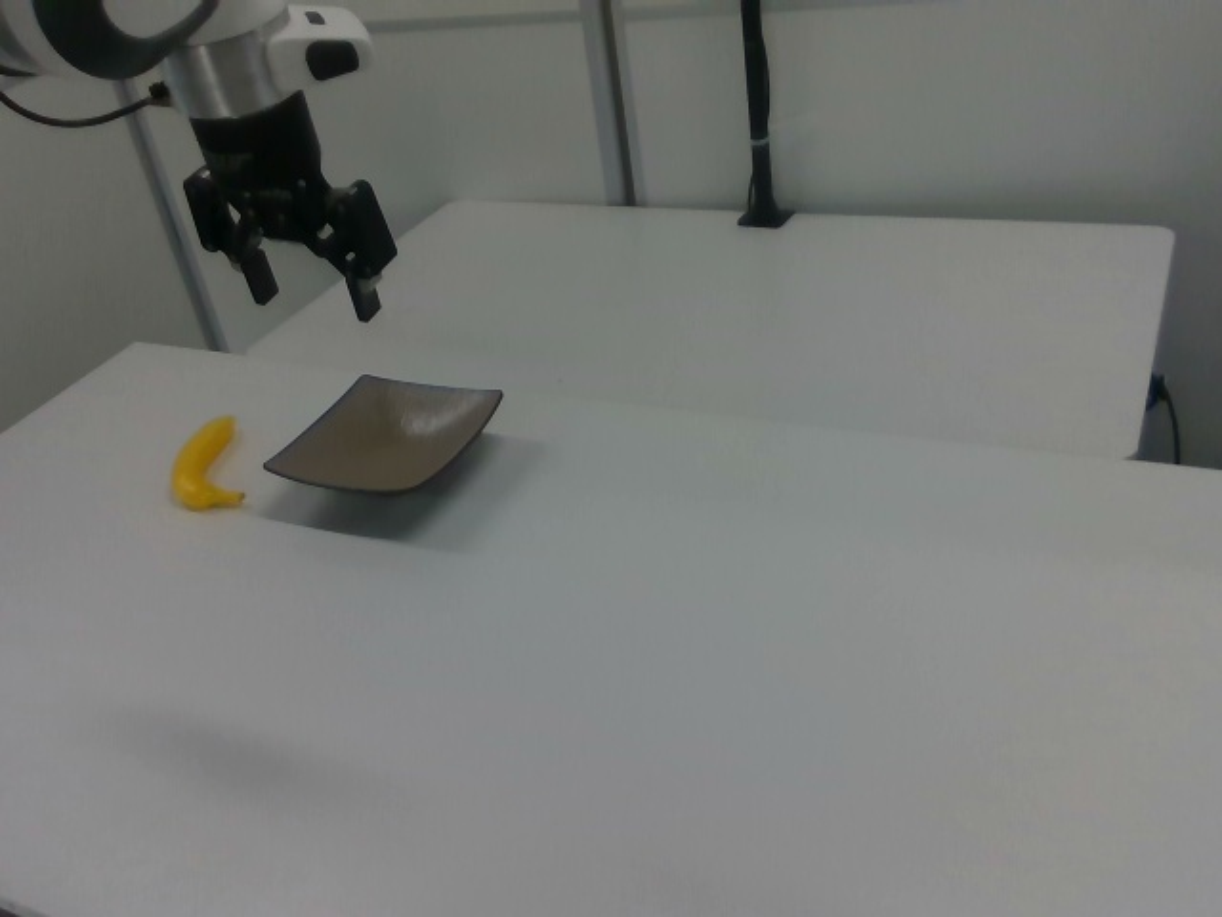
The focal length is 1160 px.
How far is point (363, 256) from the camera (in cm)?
79.4
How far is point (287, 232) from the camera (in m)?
0.808
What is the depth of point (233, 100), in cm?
71.2
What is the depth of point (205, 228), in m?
0.836
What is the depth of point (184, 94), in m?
0.714
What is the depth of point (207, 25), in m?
0.681
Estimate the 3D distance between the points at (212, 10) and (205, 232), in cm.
20.1
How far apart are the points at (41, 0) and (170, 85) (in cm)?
13.3
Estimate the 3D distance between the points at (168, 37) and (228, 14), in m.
0.062
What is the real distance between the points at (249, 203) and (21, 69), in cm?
18.1
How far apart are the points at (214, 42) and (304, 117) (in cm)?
8.3
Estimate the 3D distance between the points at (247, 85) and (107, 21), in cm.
11.6
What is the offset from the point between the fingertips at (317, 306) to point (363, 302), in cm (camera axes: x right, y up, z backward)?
4.1, -0.1, 3.2
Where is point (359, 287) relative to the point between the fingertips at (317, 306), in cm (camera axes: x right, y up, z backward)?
4.0, 0.8, 4.1
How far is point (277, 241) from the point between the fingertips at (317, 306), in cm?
6.2
